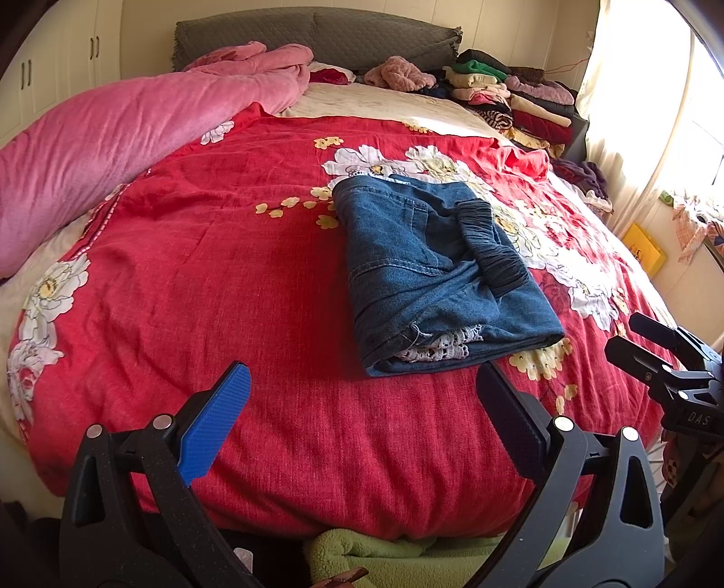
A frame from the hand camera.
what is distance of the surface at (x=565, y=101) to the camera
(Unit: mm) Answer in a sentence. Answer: Measured from the camera, the surface at (x=565, y=101) is 1205 mm away.
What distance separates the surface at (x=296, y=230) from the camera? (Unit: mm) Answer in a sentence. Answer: The distance between the camera and the surface at (x=296, y=230) comes out to 263 mm.
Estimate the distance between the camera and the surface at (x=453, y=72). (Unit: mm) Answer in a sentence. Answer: The surface at (x=453, y=72) has a depth from the camera of 1449 mm.
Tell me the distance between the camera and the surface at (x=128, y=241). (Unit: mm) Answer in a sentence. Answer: The scene depth at the surface at (x=128, y=241) is 220 mm.
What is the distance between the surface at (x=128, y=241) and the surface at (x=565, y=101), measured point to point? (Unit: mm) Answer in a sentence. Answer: A straight line from the surface at (x=128, y=241) to the surface at (x=565, y=101) would be 2311 mm long.
